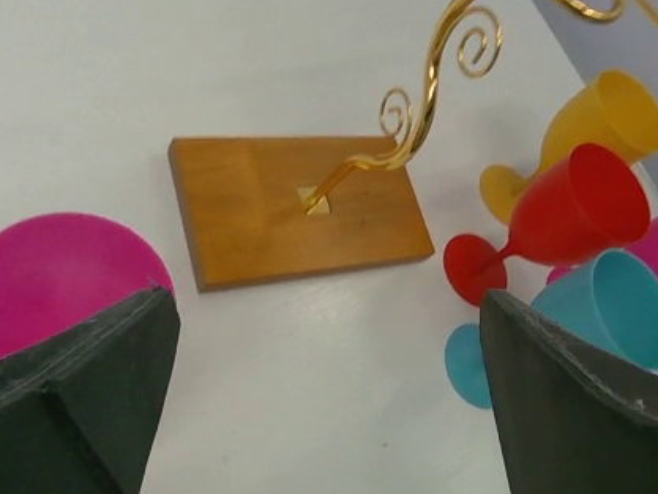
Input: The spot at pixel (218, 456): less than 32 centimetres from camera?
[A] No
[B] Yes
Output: A
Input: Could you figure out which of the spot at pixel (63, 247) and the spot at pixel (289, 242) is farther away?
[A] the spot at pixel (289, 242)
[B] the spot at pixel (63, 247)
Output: A
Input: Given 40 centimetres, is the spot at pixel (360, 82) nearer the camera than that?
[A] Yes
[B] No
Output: B
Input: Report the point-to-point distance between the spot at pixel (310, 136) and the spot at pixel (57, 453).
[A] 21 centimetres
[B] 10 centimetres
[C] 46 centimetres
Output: C
